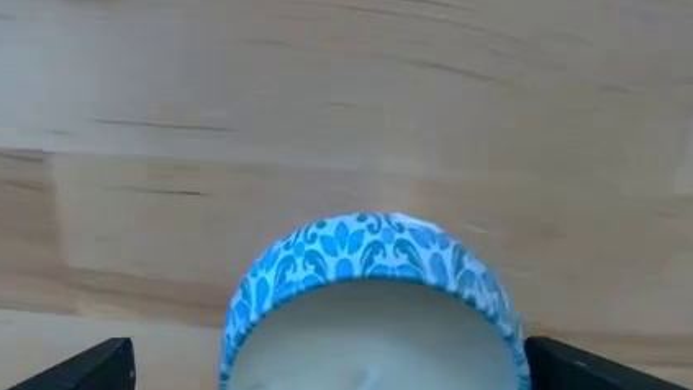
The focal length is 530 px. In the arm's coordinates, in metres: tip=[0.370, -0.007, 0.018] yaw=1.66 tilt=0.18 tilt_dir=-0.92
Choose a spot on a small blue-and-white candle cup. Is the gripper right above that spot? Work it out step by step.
Small blue-and-white candle cup: pixel (374, 371)
Spot straight below the gripper: (339, 355)
Error right in the picture ≈ 0.008 m
Error up in the picture ≈ -0.004 m
Picture right, in the arm's axes = (cos(yaw), sin(yaw)) = (cos(1.66), sin(1.66)) = (-0.089, 0.996)
Picture up, in the arm's axes = (-sin(yaw), cos(yaw)) = (-0.996, -0.089)
Move = error right × picture right + error up × picture up = 0.008 × (-0.089, 0.996) + (-0.004) × (-0.996, -0.089) = (0.003, 0.008) m
Goal = tip + move = (0.370, -0.007) + (0.003, 0.008) = (0.373, 0.001) m
Distance to move = √(0.003² + 0.008²) = 0.009 m
Lined up (within 0.02 m)? 0.009 < 0.02, so yes
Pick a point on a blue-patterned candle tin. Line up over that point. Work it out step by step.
Blue-patterned candle tin: pixel (371, 246)
Spot straight below the gripper: (339, 355)
Error right in the picture ≈ 0.005 m
Error up in the picture ≈ 0.025 m
Picture right, in the arm's axes = (cos(yaw), sin(yaw)) = (cos(1.66), sin(1.66)) = (-0.089, 0.996)
Picture up, in the arm's axes = (-sin(yaw), cos(yaw)) = (-0.996, -0.089)
Move = error right × picture right + error up × picture up = 0.005 × (-0.089, 0.996) + 0.025 × (-0.996, -0.089) = (-0.025, 0.003) m
Goal = tip + move = (0.370, -0.007) + (-0.025, 0.003) = (0.345, -0.004) m
Distance to move = √((-0.025)² + 0.003²) = 0.025 m
Lined up before the move (within 0.02 m)? 0.025 ≥ 0.02, so no
